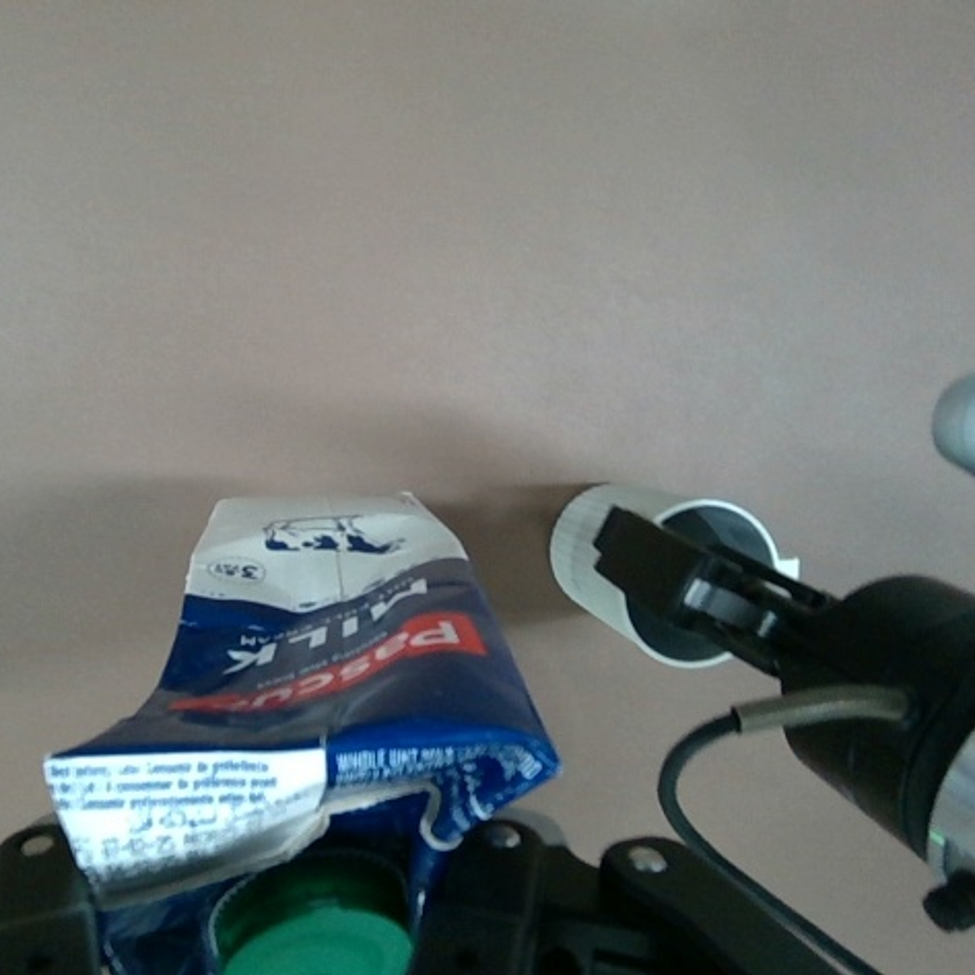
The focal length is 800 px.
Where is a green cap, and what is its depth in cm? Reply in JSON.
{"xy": [316, 922], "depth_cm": 11.2}
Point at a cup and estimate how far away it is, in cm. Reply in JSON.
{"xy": [705, 520], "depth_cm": 39.9}
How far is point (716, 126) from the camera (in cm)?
44.0
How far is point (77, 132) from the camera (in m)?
0.386
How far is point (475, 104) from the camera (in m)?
0.416
